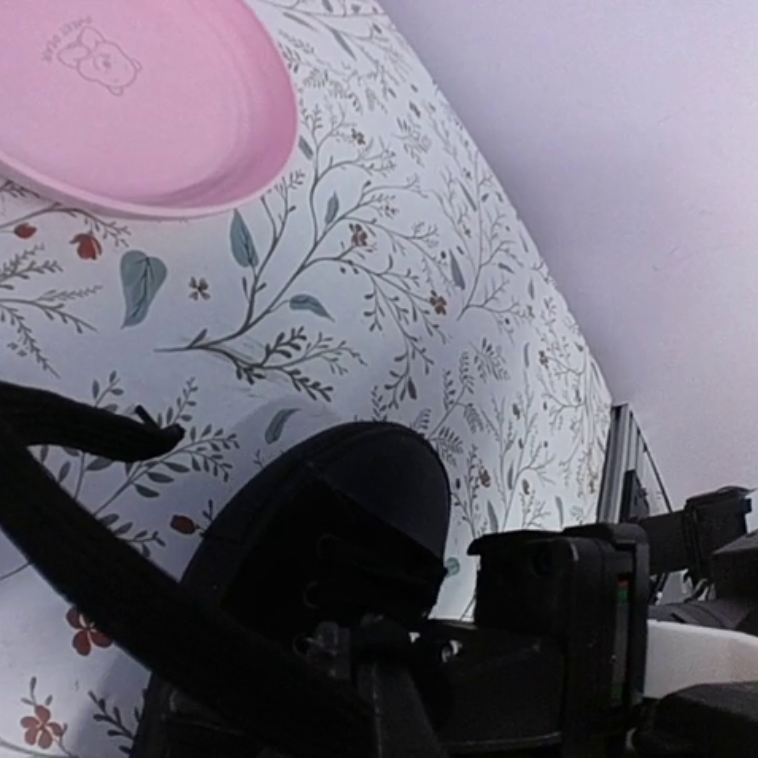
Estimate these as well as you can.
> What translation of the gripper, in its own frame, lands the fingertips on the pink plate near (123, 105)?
left 0.100 m, up 0.103 m, forward 0.167 m
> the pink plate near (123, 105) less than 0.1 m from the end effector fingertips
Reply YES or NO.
NO
